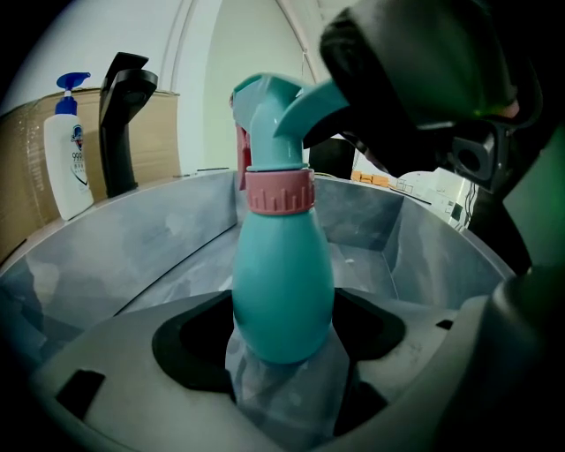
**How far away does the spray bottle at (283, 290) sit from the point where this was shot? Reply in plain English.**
It's about 2.1 inches away.

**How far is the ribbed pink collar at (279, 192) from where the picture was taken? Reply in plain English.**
Estimated at 1.9 inches.

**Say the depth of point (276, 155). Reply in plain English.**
I'd say 1.9 inches.

